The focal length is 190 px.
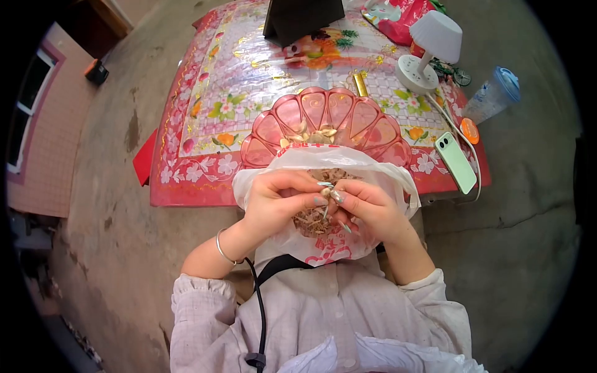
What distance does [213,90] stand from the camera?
0.455 meters

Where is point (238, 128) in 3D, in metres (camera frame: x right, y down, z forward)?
(-0.137, -0.123, 0.421)

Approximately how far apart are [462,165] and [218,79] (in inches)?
27.32

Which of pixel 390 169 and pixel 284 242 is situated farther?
pixel 284 242

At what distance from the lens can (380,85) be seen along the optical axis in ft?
1.349

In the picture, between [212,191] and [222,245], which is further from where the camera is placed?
[212,191]

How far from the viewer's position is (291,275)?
1.124ft

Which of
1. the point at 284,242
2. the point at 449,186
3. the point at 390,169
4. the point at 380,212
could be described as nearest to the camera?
the point at 380,212

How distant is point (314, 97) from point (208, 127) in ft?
0.899

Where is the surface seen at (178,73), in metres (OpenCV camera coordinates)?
(-0.409, -0.371, 0.491)

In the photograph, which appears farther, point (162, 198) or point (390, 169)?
point (162, 198)

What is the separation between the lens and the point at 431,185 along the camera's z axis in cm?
35.4

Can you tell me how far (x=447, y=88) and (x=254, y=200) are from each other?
0.622 meters

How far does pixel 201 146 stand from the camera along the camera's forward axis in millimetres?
422

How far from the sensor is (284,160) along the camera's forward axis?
0.242 metres

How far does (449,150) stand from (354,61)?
0.340 meters

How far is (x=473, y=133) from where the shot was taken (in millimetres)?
336

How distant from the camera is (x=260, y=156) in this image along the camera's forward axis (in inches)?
15.81

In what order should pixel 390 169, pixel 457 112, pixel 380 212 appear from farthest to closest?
pixel 457 112
pixel 390 169
pixel 380 212

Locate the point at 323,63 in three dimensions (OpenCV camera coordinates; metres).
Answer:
(0.072, -0.316, 0.440)

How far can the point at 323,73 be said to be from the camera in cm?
43.3

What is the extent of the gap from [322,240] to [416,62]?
53.2 cm

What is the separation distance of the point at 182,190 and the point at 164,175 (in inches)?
3.23
